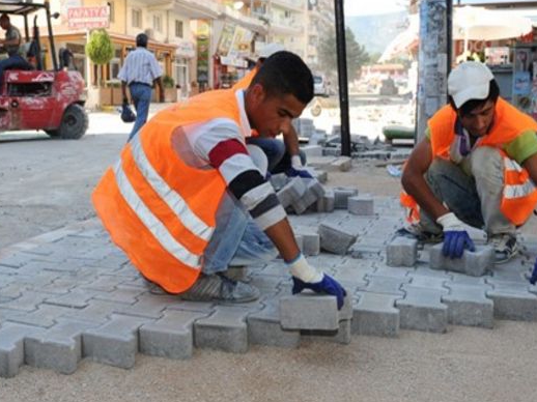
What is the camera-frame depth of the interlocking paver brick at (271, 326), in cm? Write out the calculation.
Opposite edges: (247, 334), (300, 334)
Actual size across the view ≈ 20.2 cm
Size in pixels = 300 - 247 = 53 px
Focal length ≈ 740 px
Distance from the camera = focal length × actual size / size in pixels = 740 × 20.2 / 53 = 282.0 cm
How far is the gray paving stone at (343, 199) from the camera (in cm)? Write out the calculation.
Opposite edges: (333, 193), (357, 193)
Actual size across the view ≈ 17.5 cm
Size in pixels = 357 - 333 = 24 px
Distance from the camera = focal length × actual size / size in pixels = 740 × 17.5 / 24 = 539.6 cm
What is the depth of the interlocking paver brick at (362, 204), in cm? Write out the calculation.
Opposite edges: (347, 205), (374, 205)
Actual size across the view ≈ 18.8 cm
Size in pixels = 374 - 347 = 27 px
Distance from the camera = focal length × actual size / size in pixels = 740 × 18.8 / 27 = 515.3 cm
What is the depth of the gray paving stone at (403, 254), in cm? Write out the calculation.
Opposite edges: (385, 250), (417, 250)
Actual size across the view ≈ 16.2 cm
Size in pixels = 417 - 385 = 32 px
Distance from the camera = focal length × actual size / size in pixels = 740 × 16.2 / 32 = 374.6 cm
